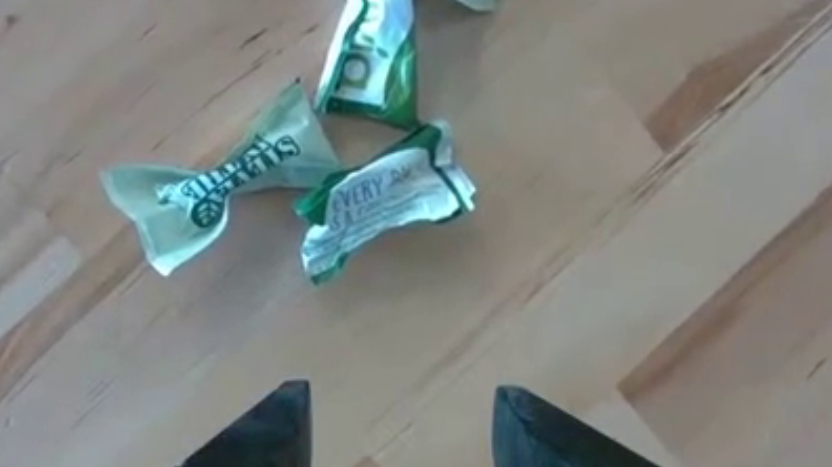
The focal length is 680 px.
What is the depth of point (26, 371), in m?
0.18
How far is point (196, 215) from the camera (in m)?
0.17
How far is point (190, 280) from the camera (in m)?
0.19
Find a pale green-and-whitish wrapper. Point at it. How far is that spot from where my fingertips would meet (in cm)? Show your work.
Where the fingertips would meet: pixel (412, 422), depth ≈ 11.0 cm
Pale green-and-whitish wrapper: pixel (169, 198), depth ≈ 17.4 cm
Ahead = object depth - fingertip depth = 17.4 - 11.0 = 6.4 cm
Right of the fingertips ≈ -5.6 cm
Down from the fingertips ≈ -4.6 cm
Total distance = √(ahead² + right² + down²) = √(6.4² + (-5.6)² + (-4.6)²) = 9.7 cm
